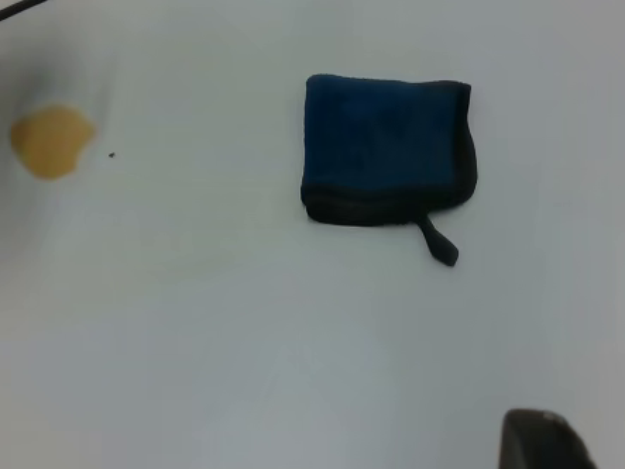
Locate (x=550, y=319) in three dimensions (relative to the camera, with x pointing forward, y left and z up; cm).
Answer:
(52.3, -14.2, -5.1)

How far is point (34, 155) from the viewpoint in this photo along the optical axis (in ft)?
1.97

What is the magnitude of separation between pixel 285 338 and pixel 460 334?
0.10 meters

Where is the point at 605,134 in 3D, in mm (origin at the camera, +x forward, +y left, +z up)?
(597, -199, 68)

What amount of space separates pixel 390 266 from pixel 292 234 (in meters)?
0.07

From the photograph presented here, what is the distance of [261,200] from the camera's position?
1.885 feet

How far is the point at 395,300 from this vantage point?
20.94 inches

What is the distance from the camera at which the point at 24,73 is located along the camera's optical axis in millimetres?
642

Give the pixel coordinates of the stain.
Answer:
(54, 141)

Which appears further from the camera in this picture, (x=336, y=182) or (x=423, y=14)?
(x=423, y=14)

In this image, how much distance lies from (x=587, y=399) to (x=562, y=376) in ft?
0.06

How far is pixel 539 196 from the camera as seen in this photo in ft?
1.87

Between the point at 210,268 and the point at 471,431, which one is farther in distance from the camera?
the point at 210,268

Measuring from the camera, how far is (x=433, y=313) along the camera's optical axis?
1.728ft

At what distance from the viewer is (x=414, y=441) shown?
1.589 feet

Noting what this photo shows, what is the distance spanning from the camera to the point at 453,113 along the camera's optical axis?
0.59 m

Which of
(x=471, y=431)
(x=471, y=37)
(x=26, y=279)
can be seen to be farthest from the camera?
(x=471, y=37)

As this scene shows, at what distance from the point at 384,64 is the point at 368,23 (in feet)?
0.14
